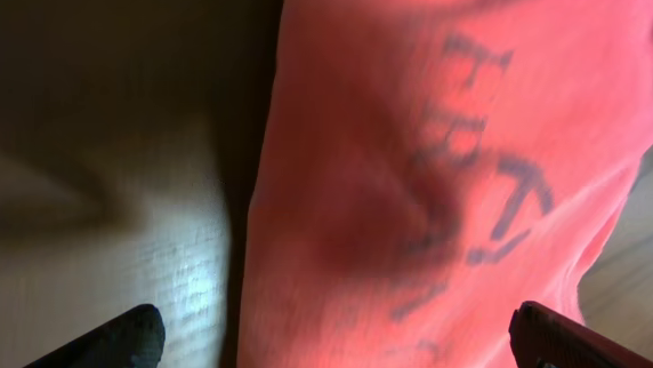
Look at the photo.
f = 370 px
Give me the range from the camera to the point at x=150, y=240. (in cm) Approximately 12.7 cm.
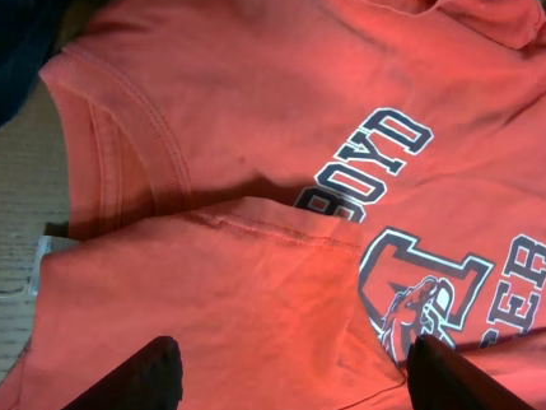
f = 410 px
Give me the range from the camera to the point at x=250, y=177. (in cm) Approximately 23.0 cm.
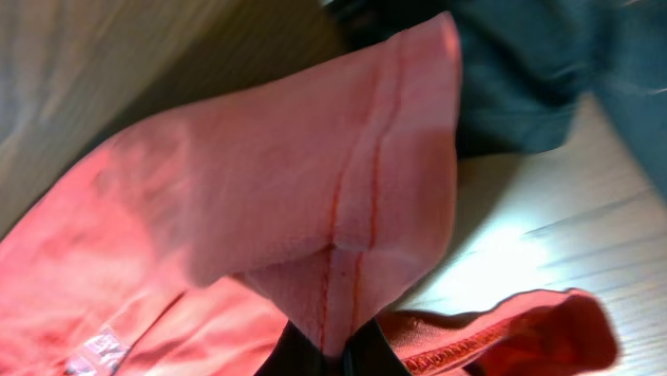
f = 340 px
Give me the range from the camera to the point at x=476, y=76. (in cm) Approximately 14.2 cm.
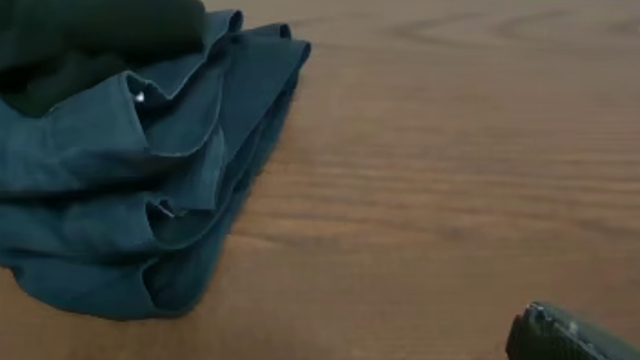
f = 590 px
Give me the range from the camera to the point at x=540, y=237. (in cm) Approximately 34.5 cm.
